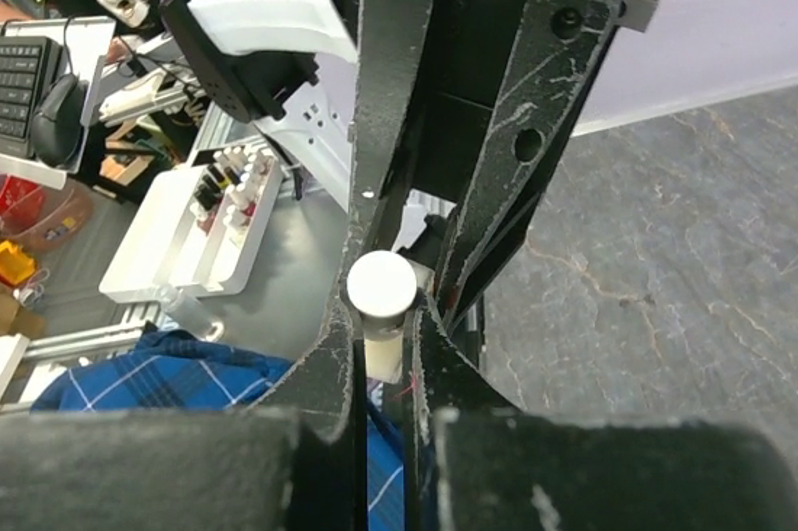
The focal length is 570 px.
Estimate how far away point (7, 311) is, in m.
2.42
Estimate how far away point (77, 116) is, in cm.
61.4
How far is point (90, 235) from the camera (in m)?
2.65
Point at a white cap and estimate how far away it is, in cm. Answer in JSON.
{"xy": [382, 279], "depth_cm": 12.9}
